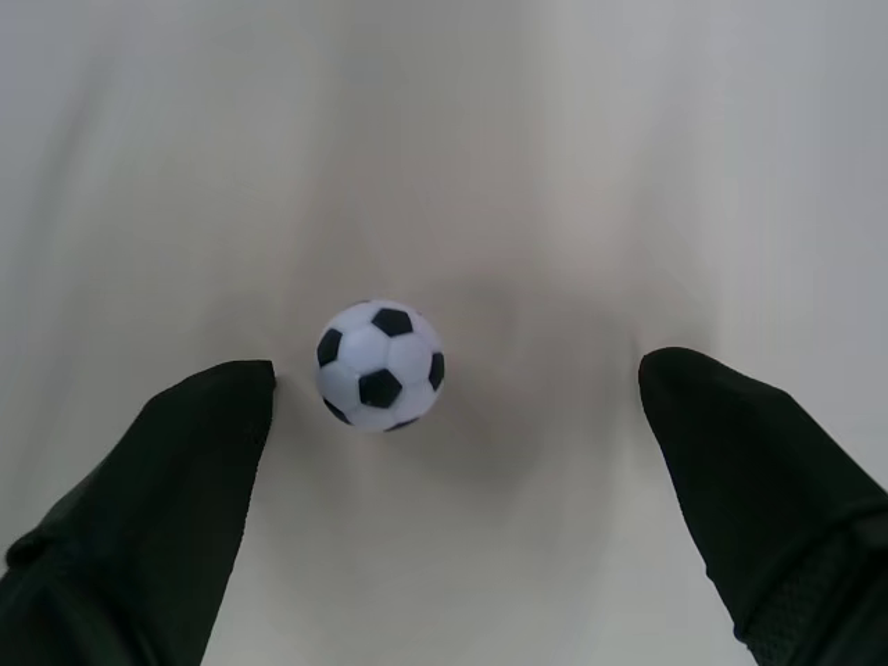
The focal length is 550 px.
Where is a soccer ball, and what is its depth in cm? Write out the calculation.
Position in the image: (380, 360)
Opposite edges: (380, 301), (380, 430)
Apparent size = 430 − 301 = 129 px
True size ≈ 2.2 cm
Depth = focal length × true size ÷ apparent size = 550 × 2.2 ÷ 129 = 9.4 cm
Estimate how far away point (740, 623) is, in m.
0.069
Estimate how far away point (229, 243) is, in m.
0.111
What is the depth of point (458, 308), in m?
0.110
